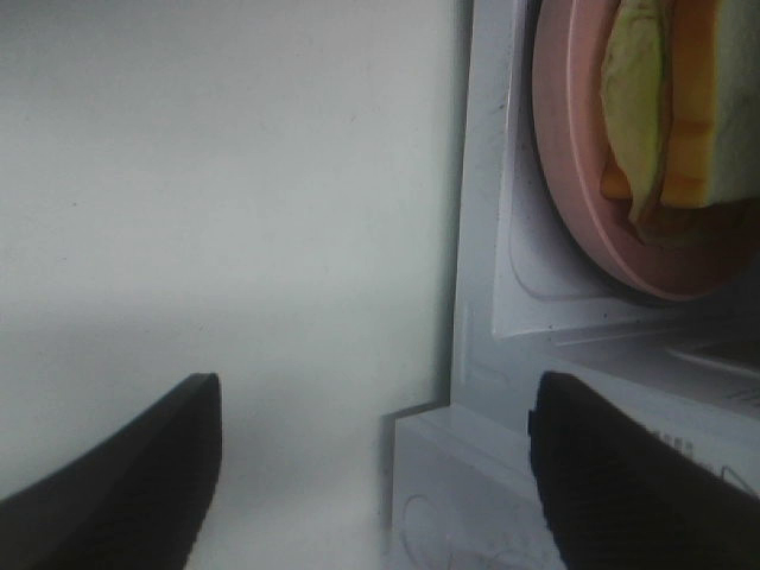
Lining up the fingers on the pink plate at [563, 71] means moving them 73 mm to the right and 59 mm up.
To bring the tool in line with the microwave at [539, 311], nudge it right.
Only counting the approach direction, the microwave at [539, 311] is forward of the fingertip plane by 163 mm.
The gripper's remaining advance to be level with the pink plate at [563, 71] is 135 mm.
